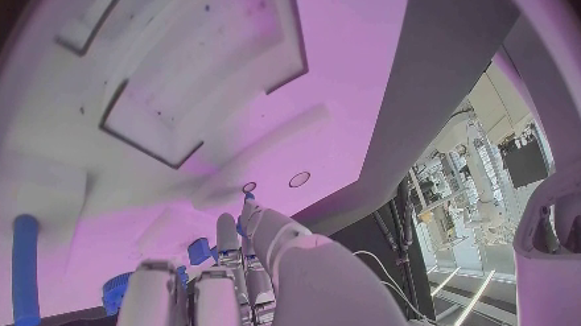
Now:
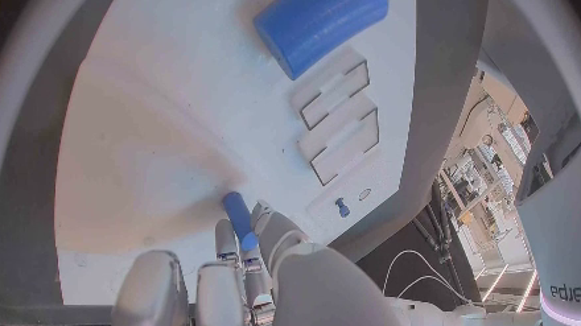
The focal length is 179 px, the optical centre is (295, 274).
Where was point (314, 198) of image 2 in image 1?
[201, 182]
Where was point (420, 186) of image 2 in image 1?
[386, 181]
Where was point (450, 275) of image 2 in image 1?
[406, 279]
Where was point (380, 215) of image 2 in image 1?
[332, 206]
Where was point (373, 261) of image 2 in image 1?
hidden
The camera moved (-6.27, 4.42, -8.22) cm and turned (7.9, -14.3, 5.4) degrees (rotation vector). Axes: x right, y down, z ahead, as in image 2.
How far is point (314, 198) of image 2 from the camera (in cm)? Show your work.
In image 1: (201, 182)
Lens distortion: too large to triangulate
Estimated depth ≈ 21.0 cm
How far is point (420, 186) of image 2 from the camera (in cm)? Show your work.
In image 1: (386, 181)
Lens distortion: too large to triangulate
Estimated depth ≈ 36.4 cm
